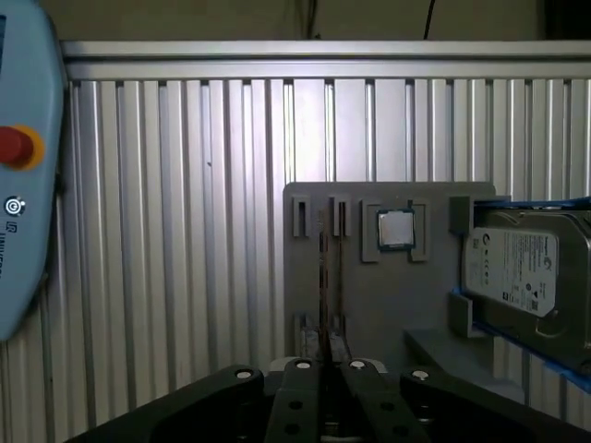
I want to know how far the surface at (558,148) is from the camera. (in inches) 14.1 inches
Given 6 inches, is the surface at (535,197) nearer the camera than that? no
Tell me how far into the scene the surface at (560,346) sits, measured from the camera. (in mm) 230 millimeters
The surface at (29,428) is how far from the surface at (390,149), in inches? 17.3 inches
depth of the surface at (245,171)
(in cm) 34.7 centimeters
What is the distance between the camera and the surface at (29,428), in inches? 13.7 inches
